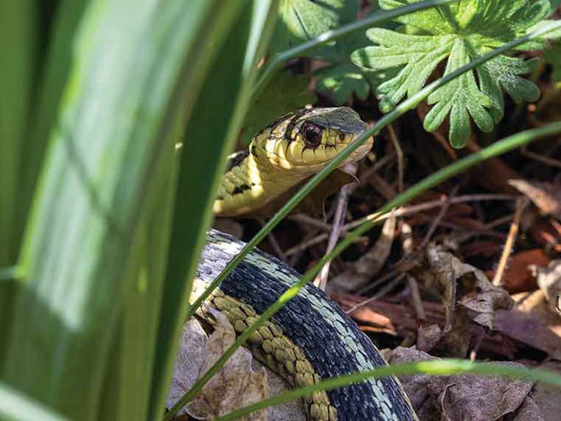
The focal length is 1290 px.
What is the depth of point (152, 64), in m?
0.136
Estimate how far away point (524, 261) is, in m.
0.269
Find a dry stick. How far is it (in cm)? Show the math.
Position in the image: (385, 216)
Edges: (284, 253), (516, 195)
Size in the image = sqrt((516 - 284)**2 + (253 - 195)**2) = 239 px
Actual size ~ 5.1 cm
Distance from the camera = focal length * actual size / size in the image = 1290 * 5.1 / 239 = 27.5 cm
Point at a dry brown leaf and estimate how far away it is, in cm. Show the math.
Position in the image: (467, 285)
Edges: (426, 252), (494, 311)
Size in the image = sqrt((494 - 426)**2 + (311 - 252)**2) = 90 px
Actual size ~ 1.7 cm
Distance from the camera = focal length * actual size / size in the image = 1290 * 1.7 / 90 = 24.4 cm
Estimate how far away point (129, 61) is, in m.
0.135
